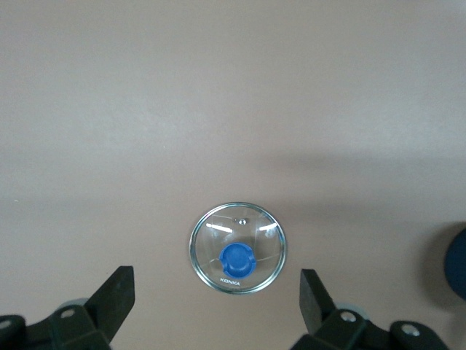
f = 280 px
> Is the breadth of the lid seen at <237, 243> smaller than 70 mm?
No.
> How far away does the lid seen at <237, 243> sit from the point where this was shot, in mm?
458
